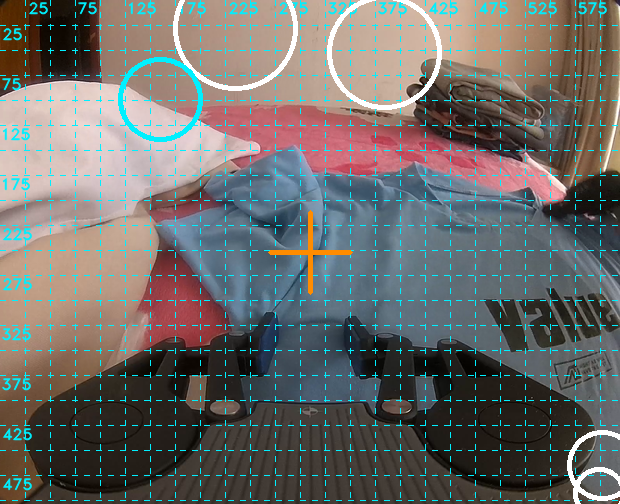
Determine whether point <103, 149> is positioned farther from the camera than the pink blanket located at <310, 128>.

No.

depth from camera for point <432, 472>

40 millimeters, roughly.

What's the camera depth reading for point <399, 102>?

Point <399, 102> sits about 1263 millimeters away.

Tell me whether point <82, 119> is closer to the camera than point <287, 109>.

Yes.

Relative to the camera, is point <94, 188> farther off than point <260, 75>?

No.

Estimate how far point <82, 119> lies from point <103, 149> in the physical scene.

Close to 27 millimeters.

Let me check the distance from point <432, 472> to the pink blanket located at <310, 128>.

Roughly 496 millimeters.

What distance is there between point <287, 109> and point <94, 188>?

approx 523 millimeters

